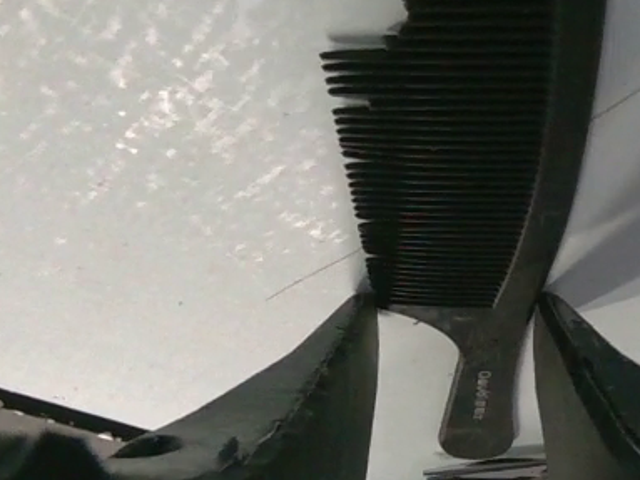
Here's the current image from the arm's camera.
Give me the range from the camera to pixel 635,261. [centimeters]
It's about 12.6 centimeters away.
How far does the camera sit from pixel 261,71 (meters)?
I'd estimate 0.101 meters.
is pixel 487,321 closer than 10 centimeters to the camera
Nope
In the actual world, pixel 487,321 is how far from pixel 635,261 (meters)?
roughly 0.034 meters
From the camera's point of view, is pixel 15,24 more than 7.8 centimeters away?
Yep
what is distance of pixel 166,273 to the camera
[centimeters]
Roughly 14.9 centimeters from the viewpoint.
